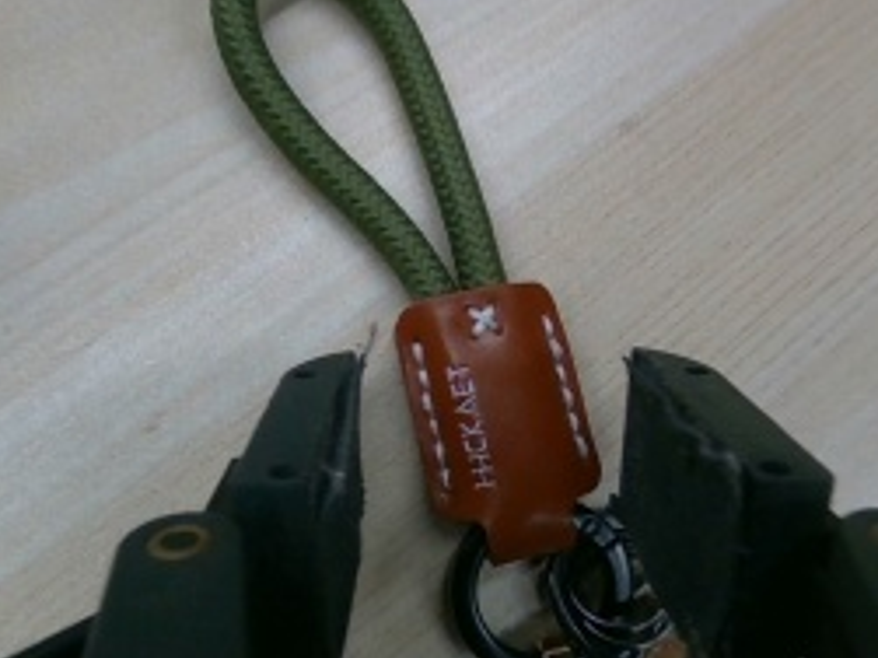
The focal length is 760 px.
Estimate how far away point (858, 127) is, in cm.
13.3
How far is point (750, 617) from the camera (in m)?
0.071
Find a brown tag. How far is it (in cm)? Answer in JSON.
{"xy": [498, 411], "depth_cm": 10.8}
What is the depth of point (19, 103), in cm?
11.6
